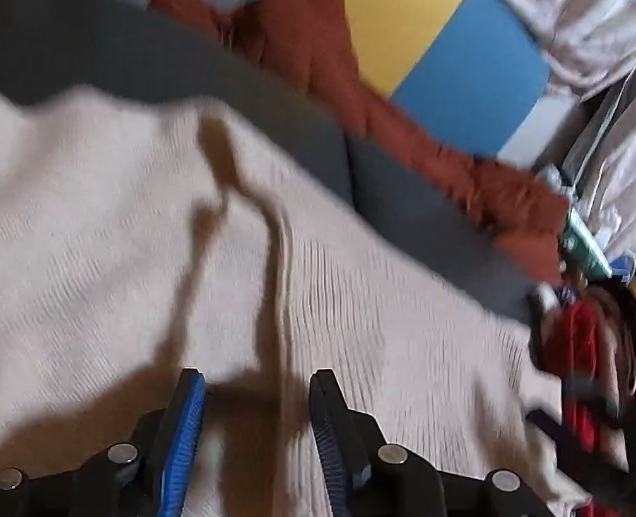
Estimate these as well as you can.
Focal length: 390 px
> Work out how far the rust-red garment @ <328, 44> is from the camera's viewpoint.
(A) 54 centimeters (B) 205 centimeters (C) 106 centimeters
A
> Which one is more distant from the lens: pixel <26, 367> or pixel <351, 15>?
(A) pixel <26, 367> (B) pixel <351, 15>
B
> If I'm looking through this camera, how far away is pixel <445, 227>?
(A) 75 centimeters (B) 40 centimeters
B
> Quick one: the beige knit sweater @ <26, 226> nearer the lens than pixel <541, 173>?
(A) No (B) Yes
B
